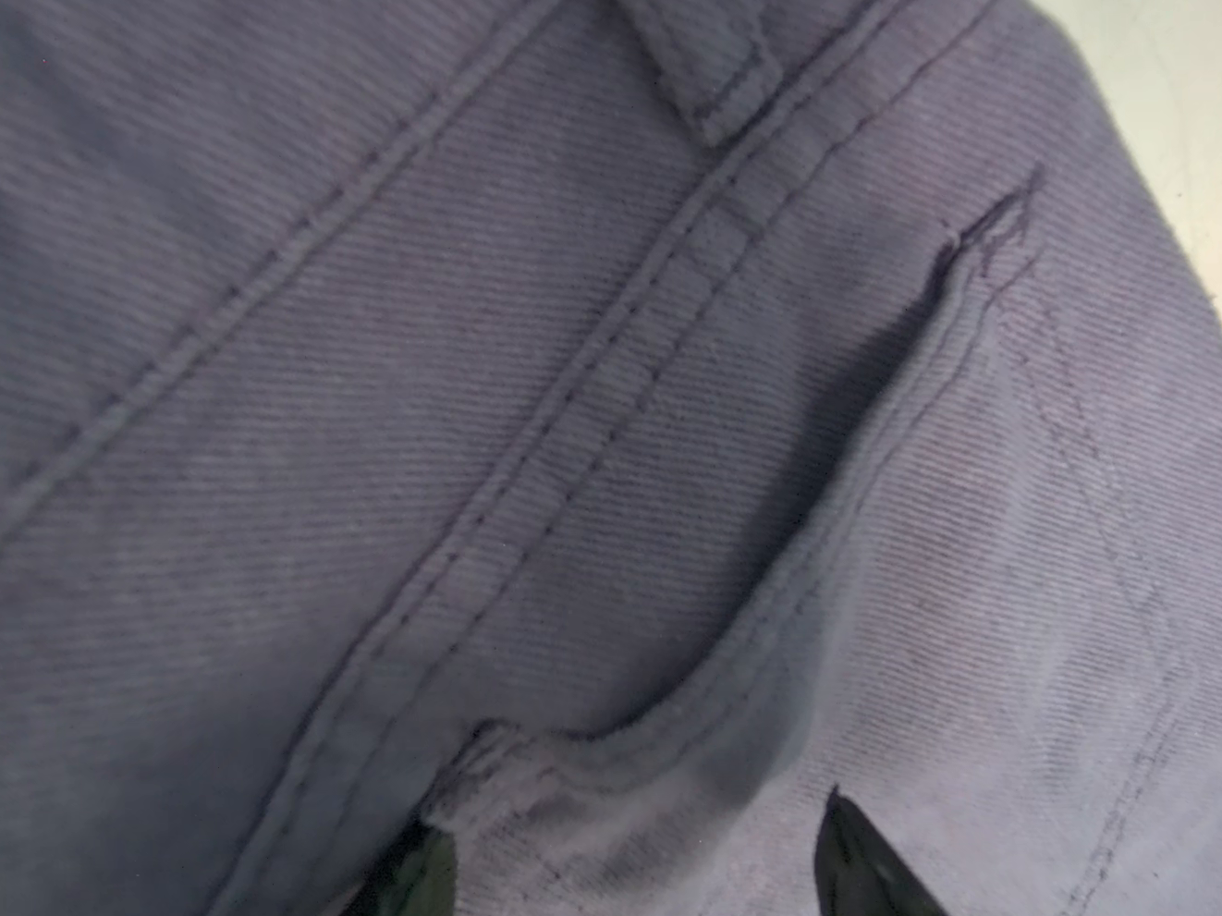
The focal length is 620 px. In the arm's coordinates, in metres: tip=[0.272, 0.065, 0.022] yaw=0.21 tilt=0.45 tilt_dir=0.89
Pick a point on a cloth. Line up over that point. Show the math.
Cloth: pixel (413, 415)
Where the gripper would land: (637, 778)
Offset right in the image ≈ -0.029 m
Offset up in the image ≈ 0.056 m
Image right, in the arm's axes = (cos(yaw), sin(yaw)) = (cos(0.21), sin(0.21)) = (0.978, 0.208)
Image up, in the arm's axes = (-sin(yaw), cos(yaw)) = (-0.208, 0.978)
Move = offset right * image right + offset up * image up = -0.029 * (0.978, 0.208) + 0.056 * (-0.208, 0.978) = (-0.040, 0.049) m
New position = tip + move = (0.272, 0.065) + (-0.040, 0.049) = (0.232, 0.114) m
Length of the move = sqrt((-0.040)^2 + 0.049^2) = 0.063 m
Lined up to begin with (within 0.02 m)? 0.063 >= 0.02, so no
